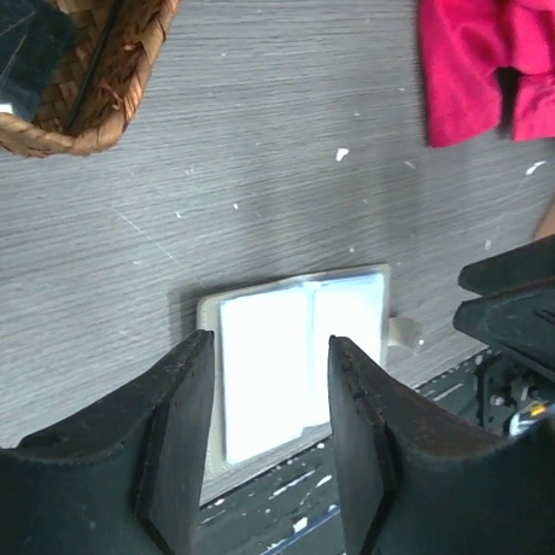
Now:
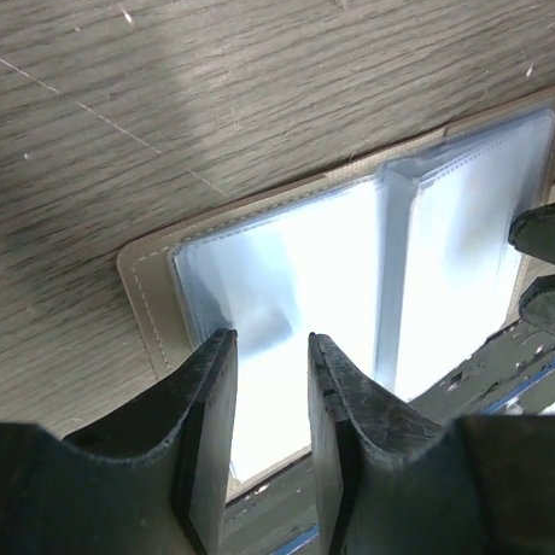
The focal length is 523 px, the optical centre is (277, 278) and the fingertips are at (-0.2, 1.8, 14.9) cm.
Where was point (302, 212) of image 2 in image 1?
[267, 297]
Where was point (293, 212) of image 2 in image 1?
[264, 297]
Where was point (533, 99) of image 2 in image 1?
[369, 266]
